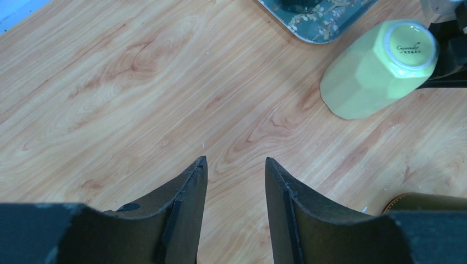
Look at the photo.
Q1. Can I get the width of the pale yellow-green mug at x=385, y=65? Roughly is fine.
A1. 72 millimetres

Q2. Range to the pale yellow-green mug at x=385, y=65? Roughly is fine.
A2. 213 millimetres

